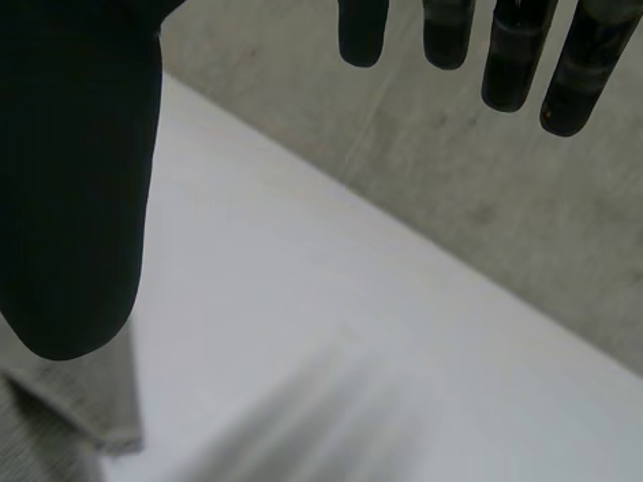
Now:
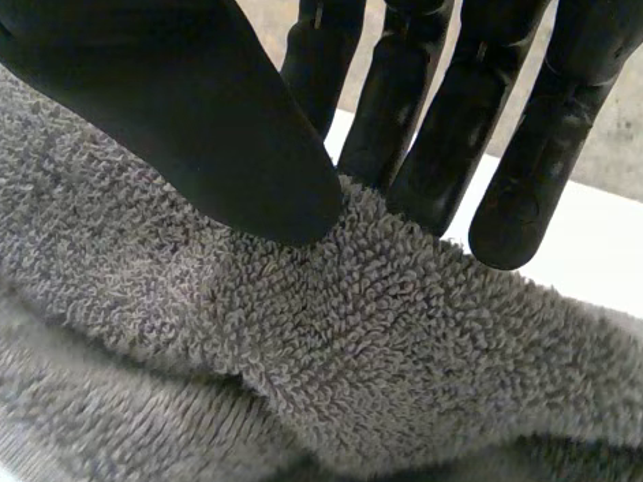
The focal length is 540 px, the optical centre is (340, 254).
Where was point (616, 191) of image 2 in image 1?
[467, 261]
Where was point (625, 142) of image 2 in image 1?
[482, 224]
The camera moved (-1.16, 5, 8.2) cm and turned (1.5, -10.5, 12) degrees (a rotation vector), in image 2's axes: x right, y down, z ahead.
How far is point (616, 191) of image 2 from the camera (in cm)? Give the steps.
In image 1: (467, 261)
Lens distortion: small
Without the rotation = (467, 261) rotated by (-1.5, 10.5, -12) degrees = (577, 237)
Parallax in y = 237 - 191 = 46 px
Pixels from centre = 237 - 254 = -17 px
Depth = (focal length * move down - pixels from centre * move ahead) / parallax = (540 * 5 - (-17) * 8.2) / 46 = (2700 - (-139.4)) / 46 = 2839.4 / 46 = 61.7 cm
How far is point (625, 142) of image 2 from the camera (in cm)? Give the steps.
In image 1: (482, 224)
Lens distortion: small
Without the rotation = (482, 224) rotated by (-1.5, 10.5, -12) degrees = (585, 195)
Parallax in y = 195 - 142 = 53 px
Pixels from centre = 195 - 254 = -59 px
Depth = (focal length * move down - pixels from centre * move ahead) / parallax = (540 * 5 - (-59) * 8.2) / 53 = (2700 - (-483.8)) / 53 = 3183.8 / 53 = 60.1 cm
